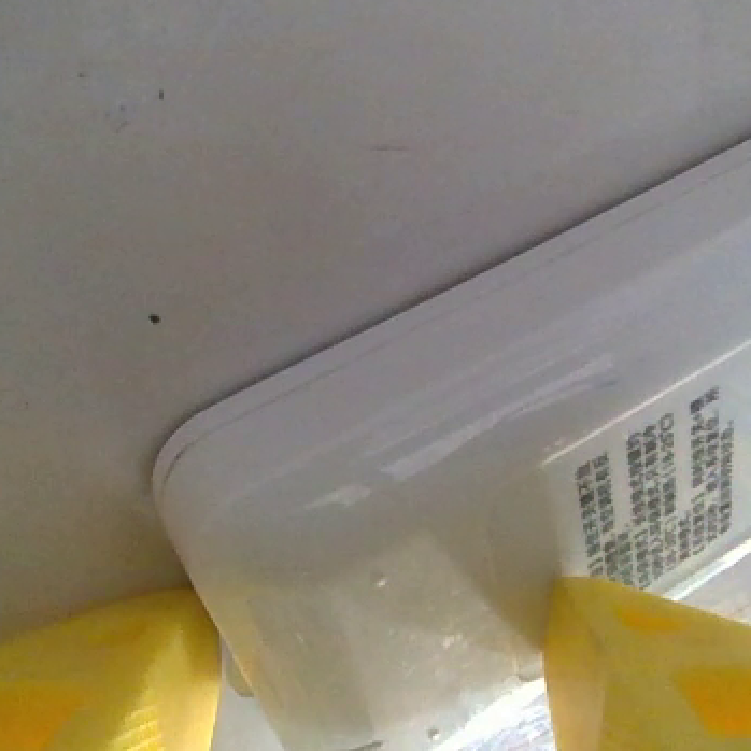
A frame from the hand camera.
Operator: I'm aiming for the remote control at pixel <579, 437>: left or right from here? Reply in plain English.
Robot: To bring the tool in line with the remote control at pixel <579, 437>, nudge it right.
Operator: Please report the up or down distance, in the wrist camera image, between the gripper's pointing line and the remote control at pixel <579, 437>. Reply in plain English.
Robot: In the gripper's frame, the remote control at pixel <579, 437>'s up/down displacement from the approach line is 0.024 metres up.
